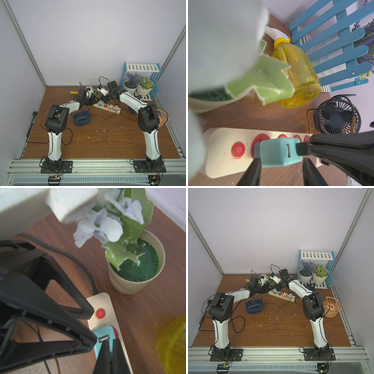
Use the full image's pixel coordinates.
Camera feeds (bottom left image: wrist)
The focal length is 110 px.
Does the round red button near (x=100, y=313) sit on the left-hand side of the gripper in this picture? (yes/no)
Yes.
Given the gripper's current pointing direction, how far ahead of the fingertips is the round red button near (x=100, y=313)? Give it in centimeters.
About 7.7 cm.
